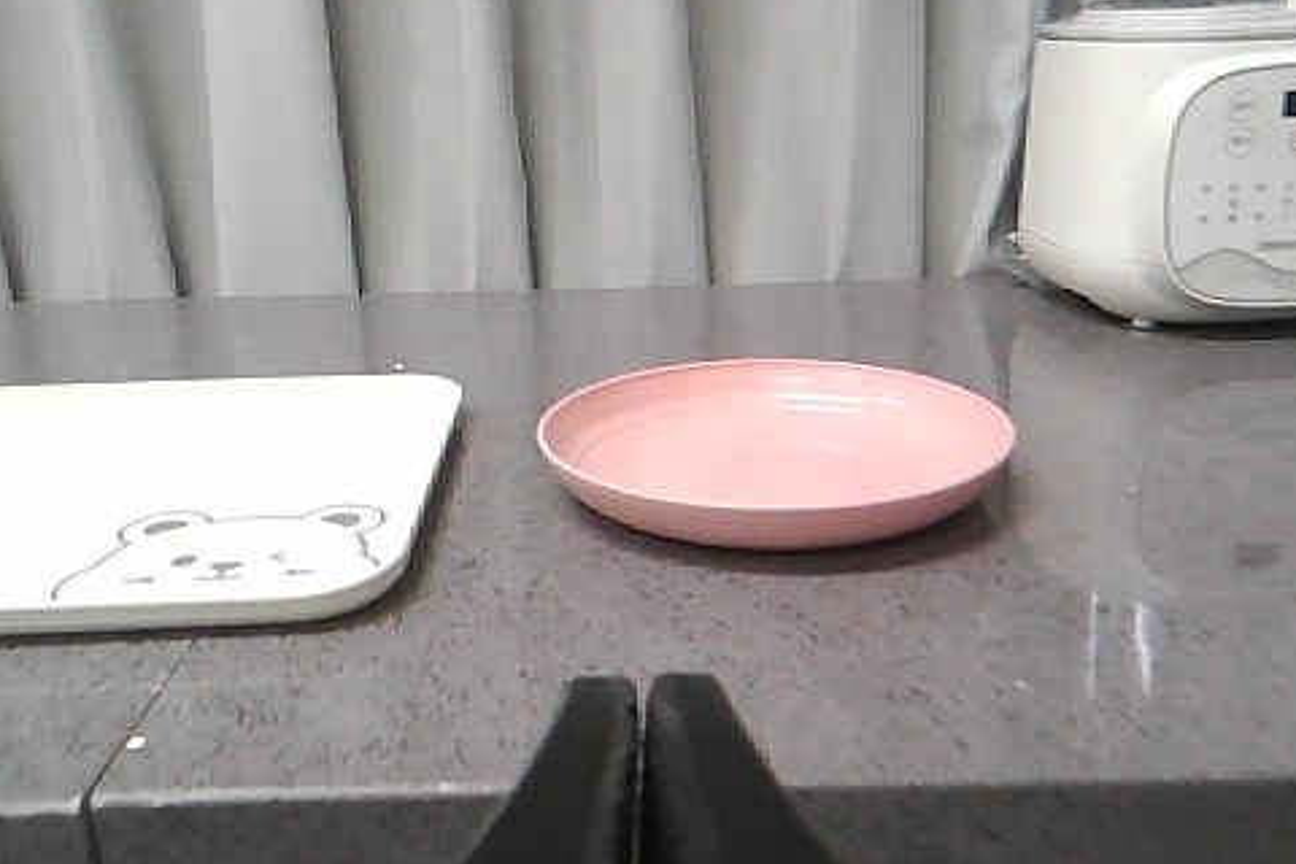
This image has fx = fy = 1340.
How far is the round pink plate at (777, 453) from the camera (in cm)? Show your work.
Real span ≈ 18.6 cm
Edge pixels: (544, 453), (1008, 453)
Span in pixels = 1008 - 544 = 464 px
Depth = focal length * real span / span in pixels = 1340 * 18.6 / 464 = 53.7 cm
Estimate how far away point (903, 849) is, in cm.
36.6
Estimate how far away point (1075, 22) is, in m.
0.806
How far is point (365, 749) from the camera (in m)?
0.382
